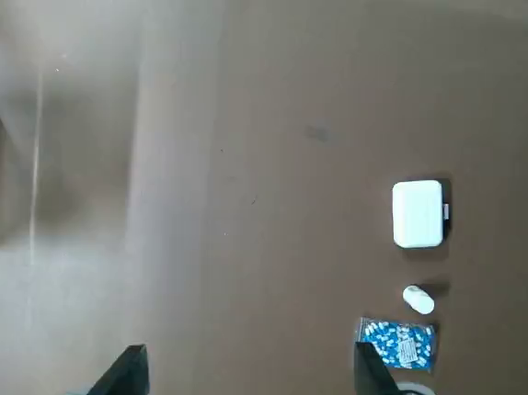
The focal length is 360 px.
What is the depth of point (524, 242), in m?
0.613
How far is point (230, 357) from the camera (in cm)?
63.6
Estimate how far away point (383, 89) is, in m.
0.585
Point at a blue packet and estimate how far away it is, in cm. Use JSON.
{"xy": [406, 344], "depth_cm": 62.3}
